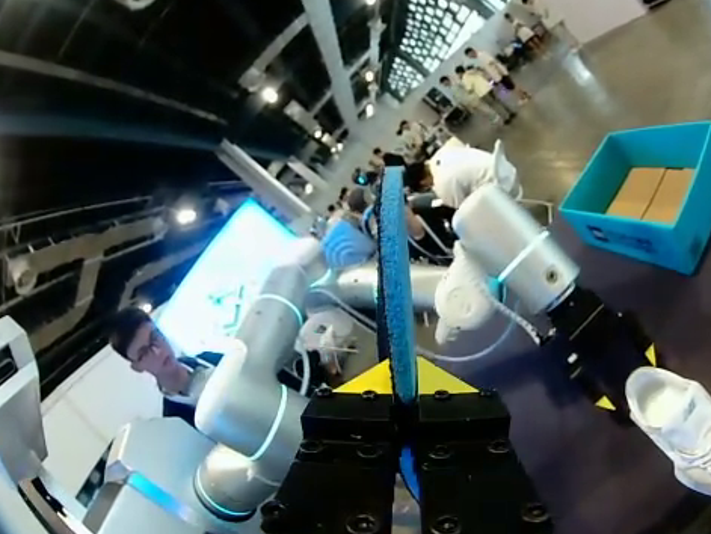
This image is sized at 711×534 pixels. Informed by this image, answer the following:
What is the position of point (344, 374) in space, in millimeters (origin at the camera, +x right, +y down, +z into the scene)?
(-169, 1405, 3990)

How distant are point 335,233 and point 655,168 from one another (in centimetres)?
297.6

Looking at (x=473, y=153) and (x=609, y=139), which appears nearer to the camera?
(x=609, y=139)

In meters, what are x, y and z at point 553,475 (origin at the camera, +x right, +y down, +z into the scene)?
(0.328, 0.389, 0.395)

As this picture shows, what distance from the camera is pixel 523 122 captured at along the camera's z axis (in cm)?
425.2

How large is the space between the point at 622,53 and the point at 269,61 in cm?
598.9

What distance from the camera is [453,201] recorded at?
2.228 m

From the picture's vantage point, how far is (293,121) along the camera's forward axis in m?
6.858

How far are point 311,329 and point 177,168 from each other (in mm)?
4065

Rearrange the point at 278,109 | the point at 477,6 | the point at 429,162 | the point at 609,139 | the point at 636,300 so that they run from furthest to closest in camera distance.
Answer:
the point at 278,109 → the point at 477,6 → the point at 429,162 → the point at 609,139 → the point at 636,300

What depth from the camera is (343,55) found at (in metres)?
6.113

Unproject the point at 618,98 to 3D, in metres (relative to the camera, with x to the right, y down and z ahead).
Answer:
(2.652, -1.732, 2.087)

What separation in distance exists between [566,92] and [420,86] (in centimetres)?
370.2

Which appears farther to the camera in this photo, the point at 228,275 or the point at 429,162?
the point at 429,162

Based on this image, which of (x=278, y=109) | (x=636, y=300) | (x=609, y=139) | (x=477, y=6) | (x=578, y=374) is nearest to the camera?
(x=578, y=374)

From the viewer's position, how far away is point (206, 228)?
20.634ft

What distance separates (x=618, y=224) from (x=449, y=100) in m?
6.935

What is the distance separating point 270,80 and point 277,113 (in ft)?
3.176

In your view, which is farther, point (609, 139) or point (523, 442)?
point (609, 139)

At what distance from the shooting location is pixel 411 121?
6.473m

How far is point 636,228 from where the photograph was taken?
414mm

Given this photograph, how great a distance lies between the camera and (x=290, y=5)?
4051mm

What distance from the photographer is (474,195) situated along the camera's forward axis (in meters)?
0.407
